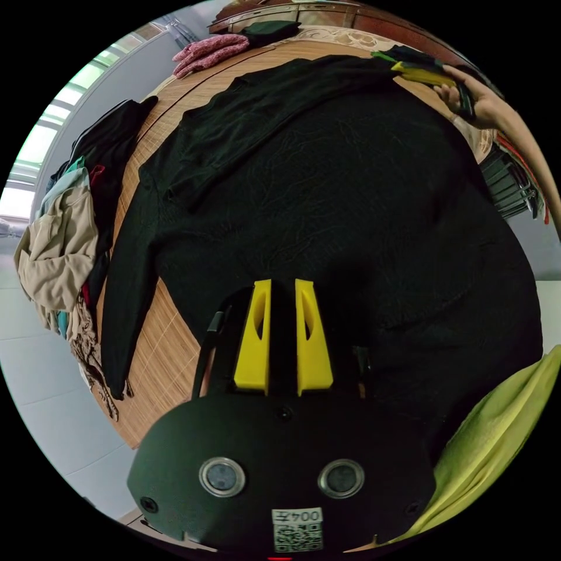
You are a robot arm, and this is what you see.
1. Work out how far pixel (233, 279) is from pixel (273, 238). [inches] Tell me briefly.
As the crow flies, pixel (233, 279) to pixel (273, 238) is 2.8 in.
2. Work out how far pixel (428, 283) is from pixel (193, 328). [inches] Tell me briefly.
As the crow flies, pixel (428, 283) to pixel (193, 328) is 12.8 in.
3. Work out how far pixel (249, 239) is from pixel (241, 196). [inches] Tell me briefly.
As the crow flies, pixel (249, 239) to pixel (241, 196) is 2.6 in.
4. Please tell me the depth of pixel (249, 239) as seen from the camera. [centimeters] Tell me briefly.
The estimated depth of pixel (249, 239) from the camera is 20.1 cm.
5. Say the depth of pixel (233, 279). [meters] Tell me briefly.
In this image, the depth of pixel (233, 279) is roughly 0.207 m.
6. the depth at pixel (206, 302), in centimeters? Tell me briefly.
The range from the camera to pixel (206, 302) is 21.8 cm.
